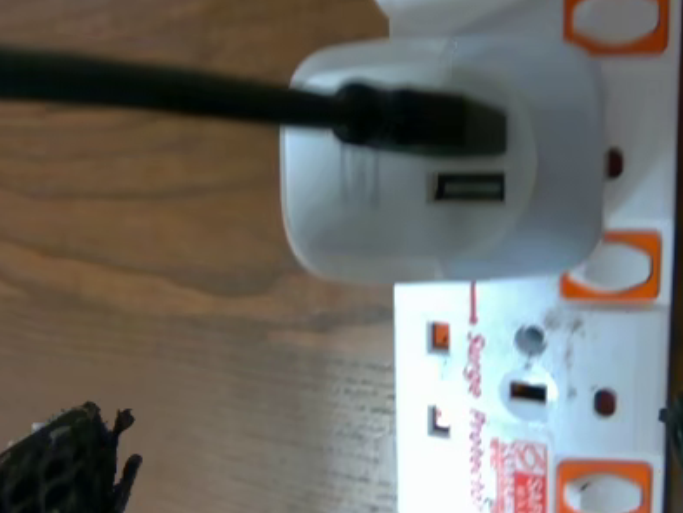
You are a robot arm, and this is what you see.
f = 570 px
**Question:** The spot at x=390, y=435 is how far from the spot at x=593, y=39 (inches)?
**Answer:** Around 5.1 inches.

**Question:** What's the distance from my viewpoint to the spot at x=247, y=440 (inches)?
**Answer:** Around 8.5 inches.

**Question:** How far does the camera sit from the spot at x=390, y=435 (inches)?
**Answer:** Around 7.2 inches.

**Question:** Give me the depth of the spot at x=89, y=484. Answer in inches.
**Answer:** Around 3.7 inches.

